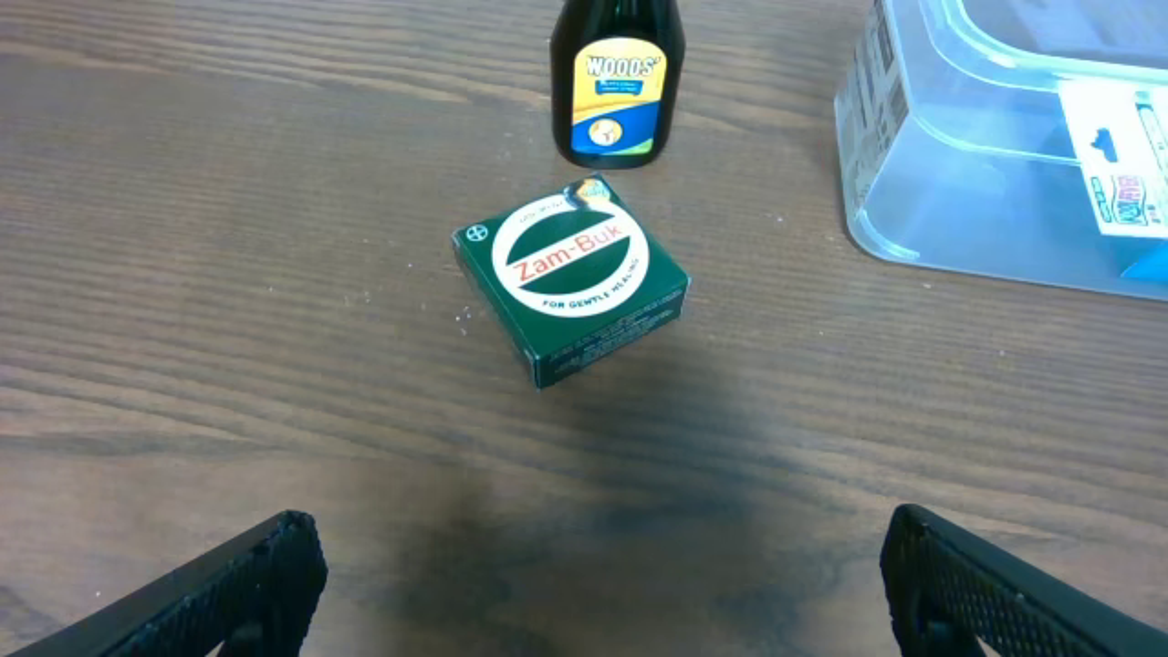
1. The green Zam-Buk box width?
Probably around 2.5 in.
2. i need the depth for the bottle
The depth is 8.6 in.
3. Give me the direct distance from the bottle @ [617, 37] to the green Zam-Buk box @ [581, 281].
Just about 3.7 in.
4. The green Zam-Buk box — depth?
That's 8.2 in.
